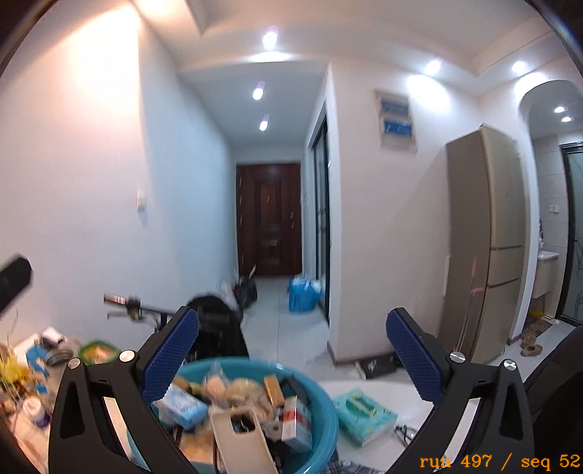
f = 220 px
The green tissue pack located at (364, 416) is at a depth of 1.0 ft.
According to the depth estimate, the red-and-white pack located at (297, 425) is 0.8 ft from the camera.
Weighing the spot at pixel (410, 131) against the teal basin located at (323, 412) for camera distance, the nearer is the teal basin located at (323, 412).
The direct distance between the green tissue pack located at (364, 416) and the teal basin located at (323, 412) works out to 0.3 ft.
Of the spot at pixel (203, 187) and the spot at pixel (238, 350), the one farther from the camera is the spot at pixel (203, 187).
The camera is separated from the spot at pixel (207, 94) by 6.0 ft.
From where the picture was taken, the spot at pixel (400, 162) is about 4.5 ft away.
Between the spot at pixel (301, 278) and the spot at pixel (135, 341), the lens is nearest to the spot at pixel (135, 341).
